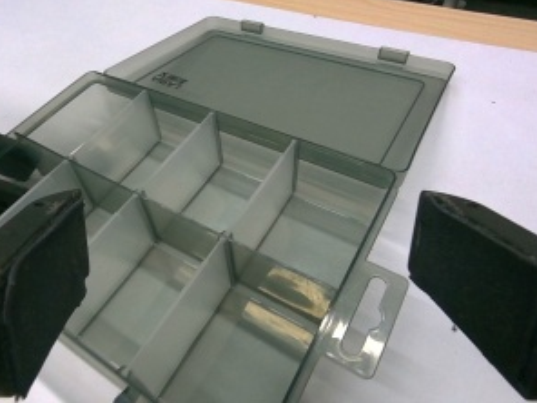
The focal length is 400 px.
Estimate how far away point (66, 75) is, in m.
0.331
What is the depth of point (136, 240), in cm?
19.3
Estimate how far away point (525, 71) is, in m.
0.263
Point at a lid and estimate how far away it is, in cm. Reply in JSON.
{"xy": [345, 95], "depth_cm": 27.0}
